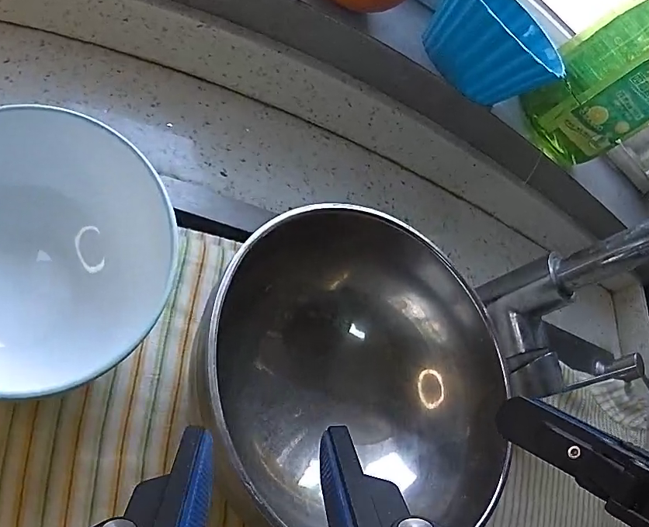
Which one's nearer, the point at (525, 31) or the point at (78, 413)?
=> The point at (78, 413) is nearer the lens.
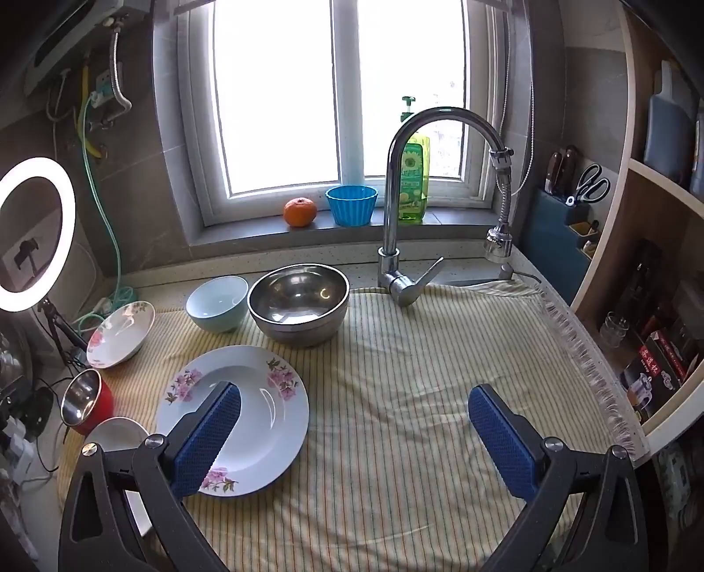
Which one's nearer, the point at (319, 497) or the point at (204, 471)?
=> The point at (204, 471) is nearer the lens.
